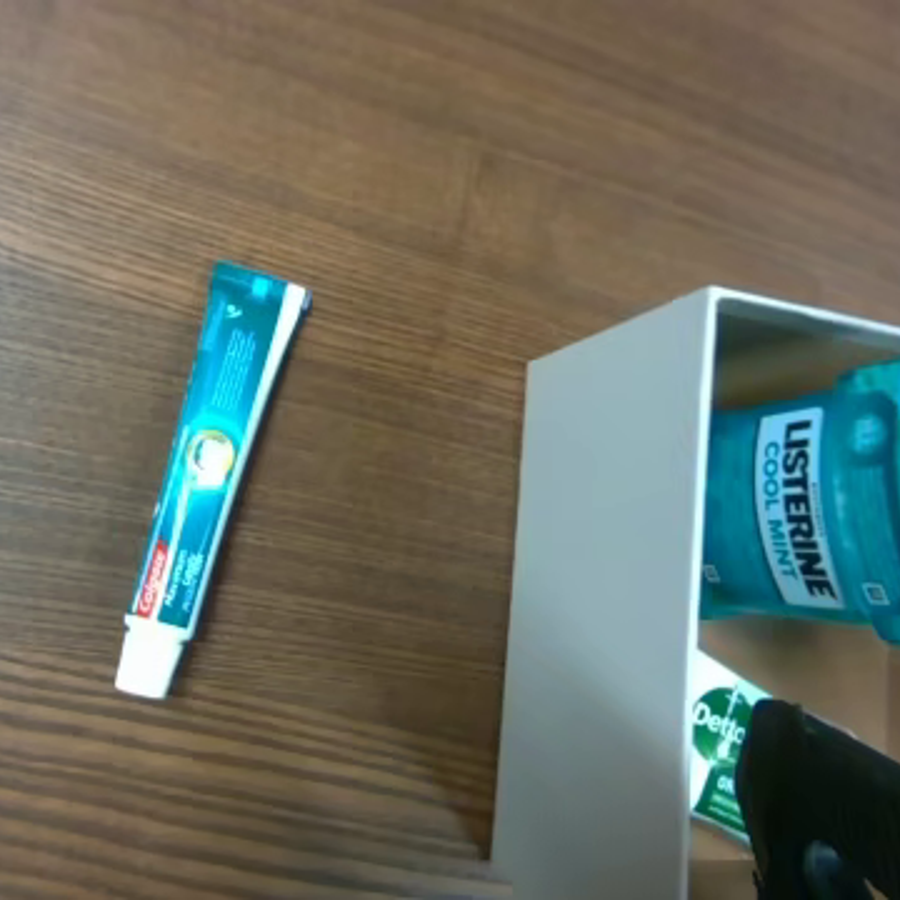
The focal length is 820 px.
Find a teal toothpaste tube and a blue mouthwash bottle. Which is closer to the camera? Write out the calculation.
Teal toothpaste tube: pixel (256, 301), depth ≈ 27.8 cm
Blue mouthwash bottle: pixel (856, 526), depth ≈ 21.0 cm
Depths: 21.0 < 27.8
Closer to the camera: blue mouthwash bottle
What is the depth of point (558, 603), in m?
0.265
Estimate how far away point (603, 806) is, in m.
0.226
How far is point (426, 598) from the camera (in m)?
0.290
